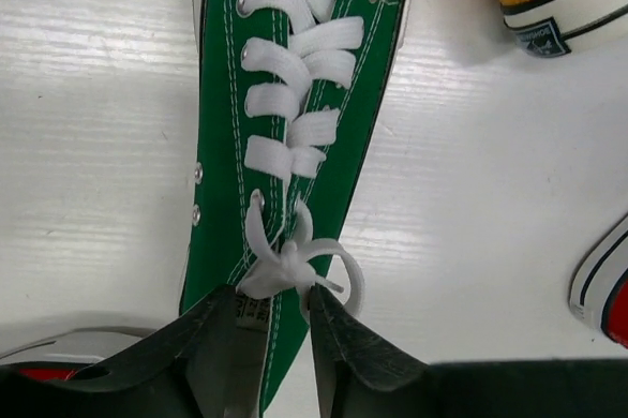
> lateral offset of the green shoe at <298, 57> from the gripper fingers?
About 0.9 centimeters right, I think.
> lateral offset of the orange shoe at <555, 19> from the gripper fingers?
About 11.3 centimeters right, I think.
> Is the gripper going to be short of the green shoe at <298, 57> even after moving 7 centimeters in the direction it points? Write 1 for yes and 0 for no.
0
> Given the gripper's current pointing direction, how far ahead of the fingertips is the orange shoe at <555, 19>?
Something like 9.4 centimeters.
